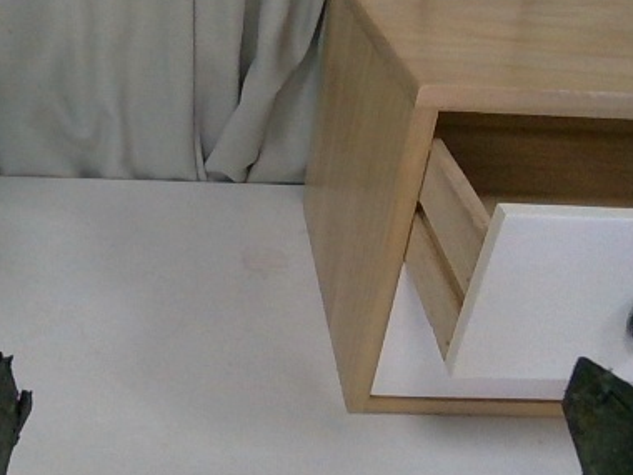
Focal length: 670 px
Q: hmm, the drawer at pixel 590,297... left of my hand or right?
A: Right.
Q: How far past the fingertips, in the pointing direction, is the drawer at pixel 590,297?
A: The drawer at pixel 590,297 is 12.6 centimetres ahead.
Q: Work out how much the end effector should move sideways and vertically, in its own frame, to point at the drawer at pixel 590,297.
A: Go 12.7 centimetres right and 6.7 centimetres down.
